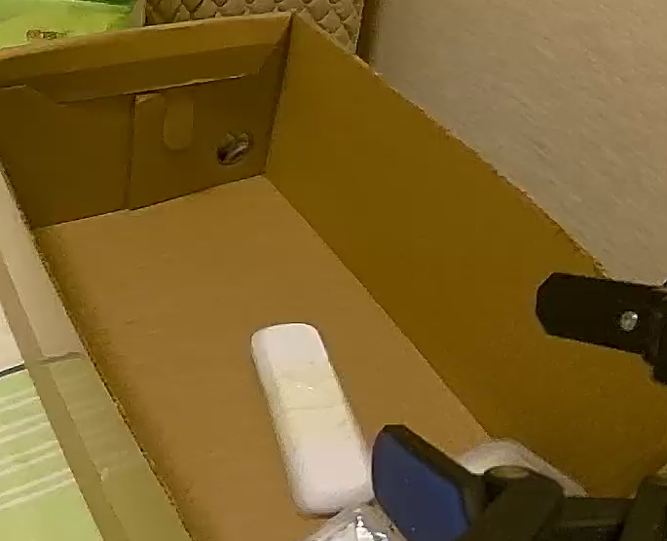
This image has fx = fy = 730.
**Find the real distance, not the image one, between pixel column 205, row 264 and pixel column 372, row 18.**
I'd say 66.5 cm.

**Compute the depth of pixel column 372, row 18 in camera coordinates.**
Close to 98.9 cm.

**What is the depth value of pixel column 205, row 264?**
Close to 44.2 cm.

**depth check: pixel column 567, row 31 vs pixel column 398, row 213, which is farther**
Pixel column 567, row 31 sits farther back.

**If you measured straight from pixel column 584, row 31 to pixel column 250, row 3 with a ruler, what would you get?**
Just about 38.4 cm.

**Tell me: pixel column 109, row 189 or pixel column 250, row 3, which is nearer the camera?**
Pixel column 109, row 189 is closer.

